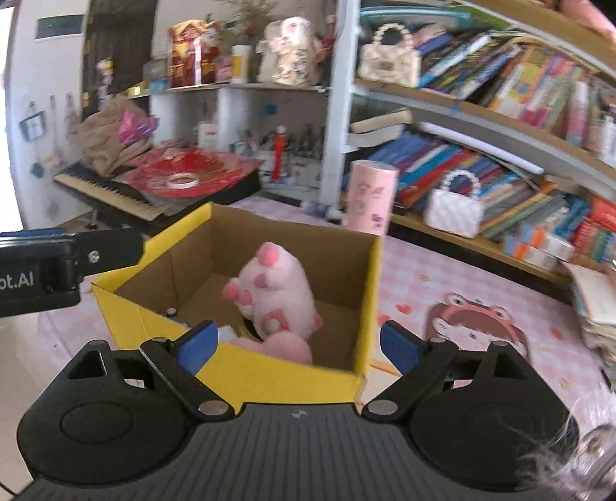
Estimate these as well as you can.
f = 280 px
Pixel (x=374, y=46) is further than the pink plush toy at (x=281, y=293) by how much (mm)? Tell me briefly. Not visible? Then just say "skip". Roughly 208 millimetres.
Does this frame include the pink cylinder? Yes
